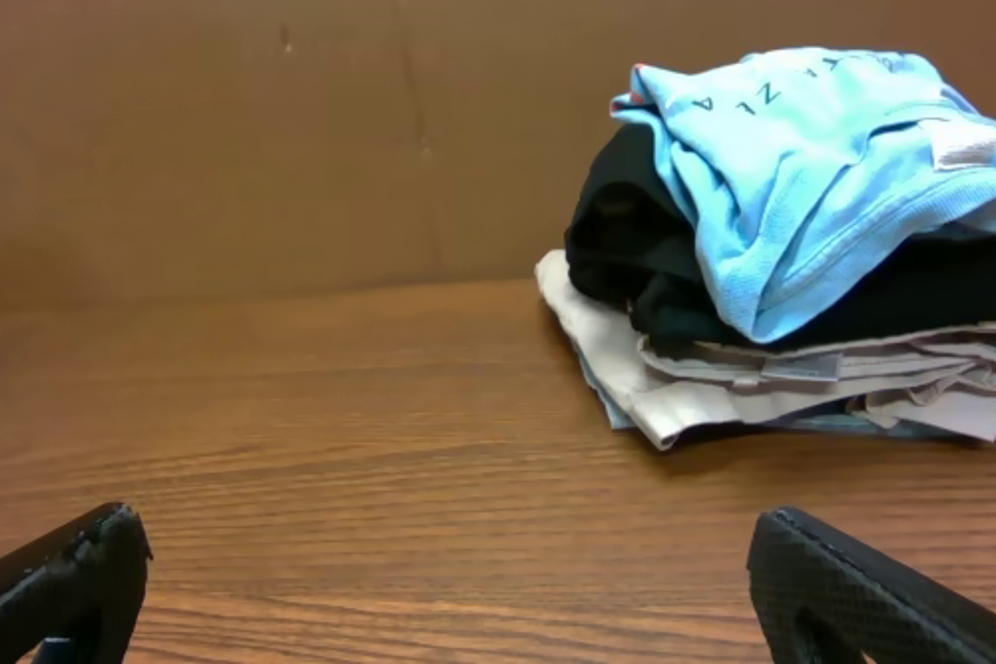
- What's the vertical misalignment between the gripper heading and the small white tag at (963, 142), seen in the wrist cam (inches)?
- Nudge it 0.7 inches up.
- Before grasping the small white tag at (963, 142), should you move the gripper right? Yes or no?
- yes
- remaining end effector advance to the small white tag at (963, 142) (inches)?
- I'd say 8.7 inches.
